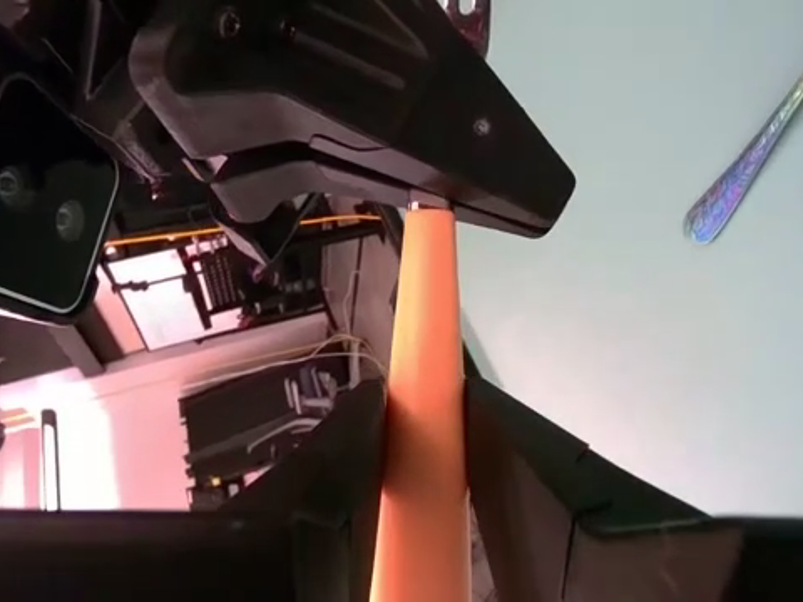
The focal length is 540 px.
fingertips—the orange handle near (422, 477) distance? 22 mm
